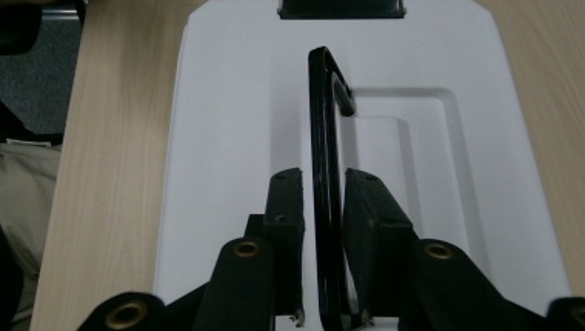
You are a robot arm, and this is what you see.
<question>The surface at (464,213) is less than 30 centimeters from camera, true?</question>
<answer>Yes</answer>
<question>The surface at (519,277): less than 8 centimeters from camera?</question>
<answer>No</answer>
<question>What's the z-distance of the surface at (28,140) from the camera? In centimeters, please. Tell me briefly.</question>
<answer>Roughly 43.1 centimeters.</answer>
